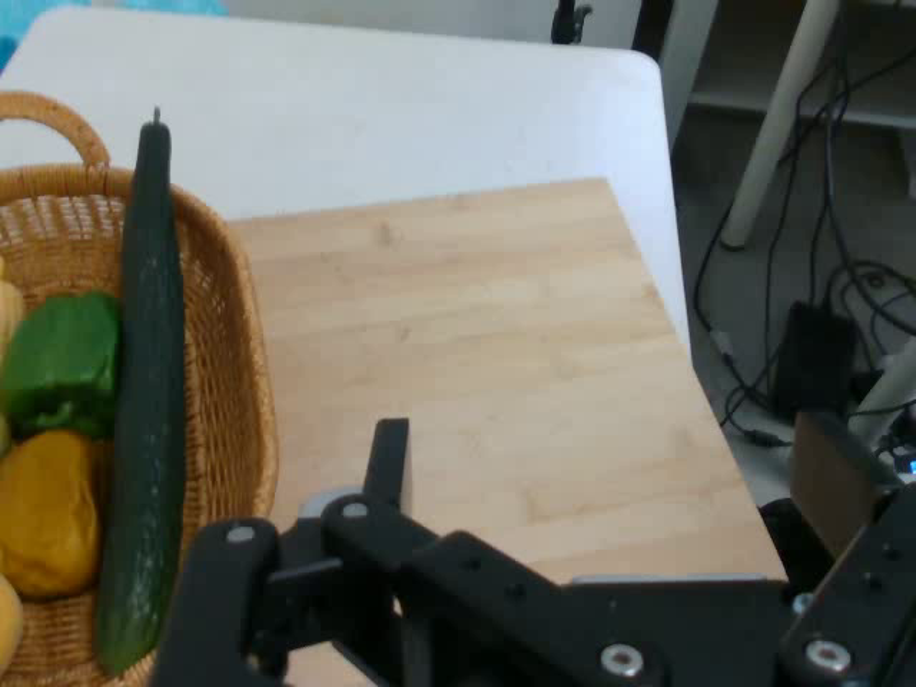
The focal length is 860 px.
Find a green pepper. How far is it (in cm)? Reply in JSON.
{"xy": [59, 375], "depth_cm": 49.0}
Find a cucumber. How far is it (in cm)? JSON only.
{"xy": [140, 551], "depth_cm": 45.0}
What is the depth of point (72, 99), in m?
0.749
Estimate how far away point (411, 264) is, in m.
0.641
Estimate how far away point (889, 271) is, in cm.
132.6
